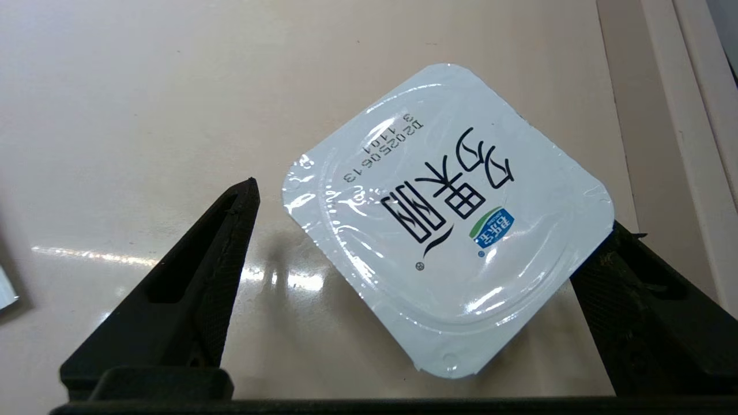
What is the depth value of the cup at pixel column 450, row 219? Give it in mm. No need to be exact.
89 millimeters
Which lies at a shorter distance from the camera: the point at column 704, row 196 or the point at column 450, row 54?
the point at column 704, row 196
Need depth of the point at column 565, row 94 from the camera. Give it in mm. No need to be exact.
186 millimeters
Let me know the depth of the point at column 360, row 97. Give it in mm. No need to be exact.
181 millimeters
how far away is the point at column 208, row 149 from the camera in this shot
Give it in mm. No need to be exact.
166 millimeters
